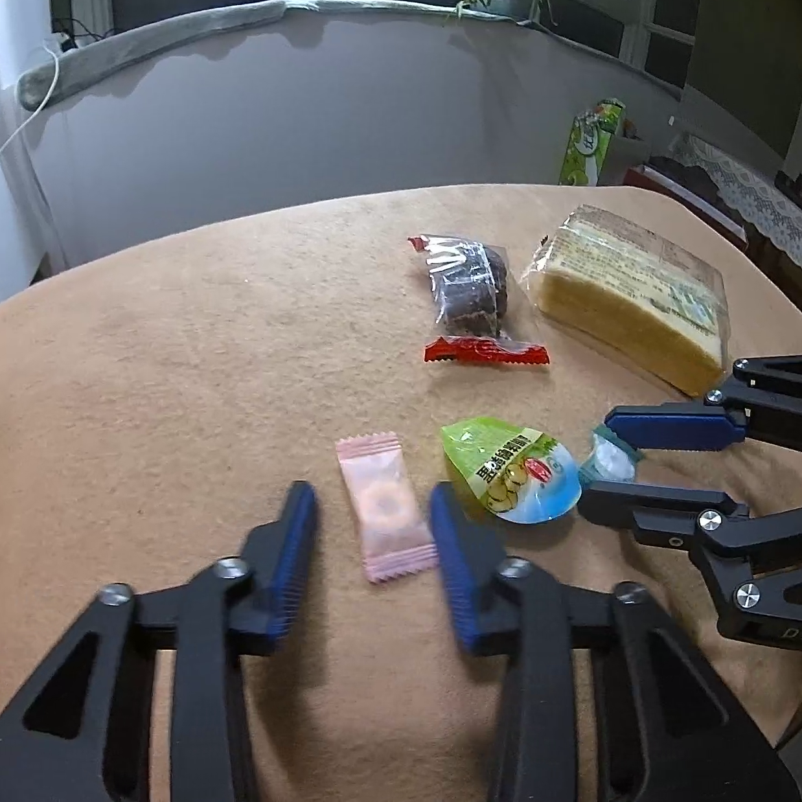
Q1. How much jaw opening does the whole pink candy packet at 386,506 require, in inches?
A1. 0.8

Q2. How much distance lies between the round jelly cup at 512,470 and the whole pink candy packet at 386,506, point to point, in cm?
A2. 4.1

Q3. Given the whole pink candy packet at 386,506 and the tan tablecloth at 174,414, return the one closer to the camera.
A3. whole pink candy packet

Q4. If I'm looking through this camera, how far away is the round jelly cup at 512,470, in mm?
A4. 114

